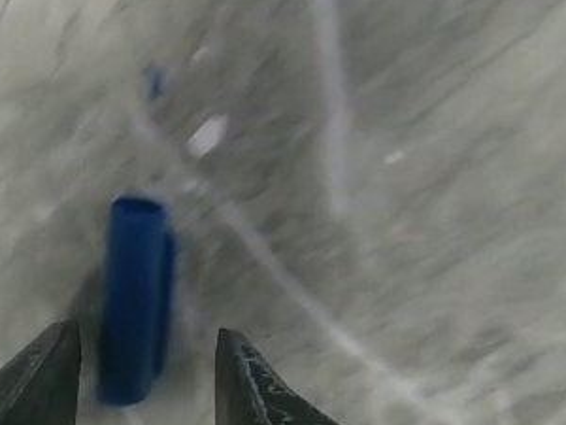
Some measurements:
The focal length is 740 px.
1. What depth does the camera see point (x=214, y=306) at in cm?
15.4
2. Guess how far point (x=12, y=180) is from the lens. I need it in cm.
13.4
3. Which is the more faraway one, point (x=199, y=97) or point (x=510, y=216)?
point (x=510, y=216)
